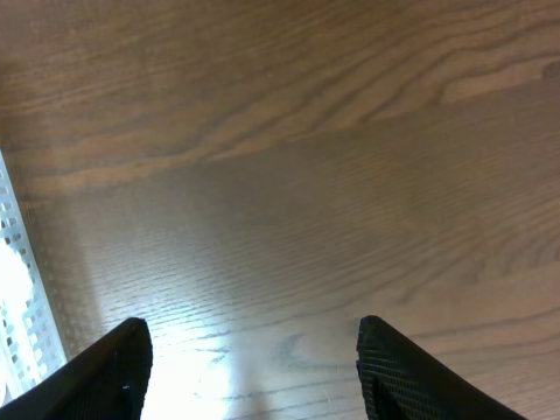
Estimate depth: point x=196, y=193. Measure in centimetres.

I'd say 33.8 cm.

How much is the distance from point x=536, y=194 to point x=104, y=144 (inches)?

Straight line: 16.2 in.

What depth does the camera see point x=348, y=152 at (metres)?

The camera is 0.355 m from point x=348, y=152.

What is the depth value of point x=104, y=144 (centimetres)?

Approximately 32.0 cm.

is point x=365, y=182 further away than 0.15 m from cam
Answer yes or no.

Yes.

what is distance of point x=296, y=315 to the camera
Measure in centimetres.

36.6 cm from the camera.

